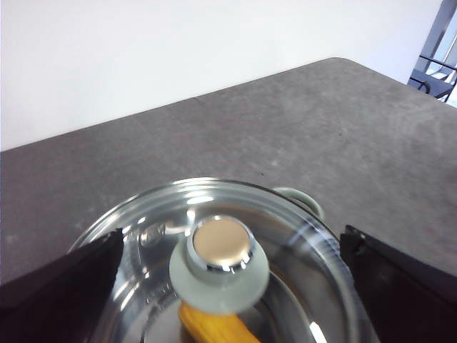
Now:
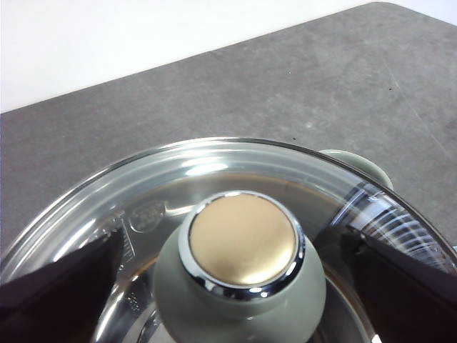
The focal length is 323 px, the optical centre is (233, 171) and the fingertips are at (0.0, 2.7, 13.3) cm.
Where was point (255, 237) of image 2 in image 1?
[229, 242]
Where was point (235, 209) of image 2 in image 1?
[219, 227]
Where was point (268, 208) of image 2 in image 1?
[237, 226]
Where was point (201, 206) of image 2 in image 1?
[199, 224]
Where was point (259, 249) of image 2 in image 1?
[230, 247]
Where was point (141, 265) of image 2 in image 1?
[150, 268]
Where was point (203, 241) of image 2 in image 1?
[201, 243]
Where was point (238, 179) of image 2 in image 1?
[220, 208]
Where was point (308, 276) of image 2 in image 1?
[257, 266]
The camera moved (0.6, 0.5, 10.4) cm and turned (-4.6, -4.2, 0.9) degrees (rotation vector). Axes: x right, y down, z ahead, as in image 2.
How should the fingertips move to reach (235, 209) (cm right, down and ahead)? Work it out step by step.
In image 1: (219, 227)
Lens distortion: small
With the camera's turn undone = (219, 227) rotated by (4.6, 4.2, -0.9) degrees = (243, 201)
Disparity in x = 243 − 235 = 8 px, too small to triangulate
Estimated depth ≈ 12.6 cm
Right of the camera = (x − centre x) × depth ÷ focal length = (235 − 233) × 12.6 ÷ 323 = 0.1 cm
Down from the camera = (y − centre y) × depth ÷ focal length = (209 − 171) × 12.6 ÷ 323 = 1.5 cm
From the fingertips = (right, down, depth) − fingertips = (0.1, 1.5, 12.6) − (0.0, 2.7, 13.3) = (0.1, -1.2, -0.7) cm
Between the fingers? maybe
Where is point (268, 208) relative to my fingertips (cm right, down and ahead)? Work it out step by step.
In image 1: (237, 226)
Lens distortion: small
With the camera's turn undone = (237, 226) rotated by (4.6, 4.2, -0.9) degrees = (261, 200)
Disparity in y = 200 − 208 = -8 px, too small to triangulate
Estimated depth ≈ 12.7 cm
Right of the camera = (x − centre x) × depth ÷ focal length = (268 − 233) × 12.7 ÷ 323 = 1.4 cm
Down from the camera = (y − centre y) × depth ÷ focal length = (208 − 171) × 12.7 ÷ 323 = 1.5 cm
From the fingertips = (right, down, depth) − fingertips = (1.4, 1.5, 12.7) − (0.0, 2.7, 13.3) = (1.4, -1.2, -0.6) cm
Between the fingers? maybe
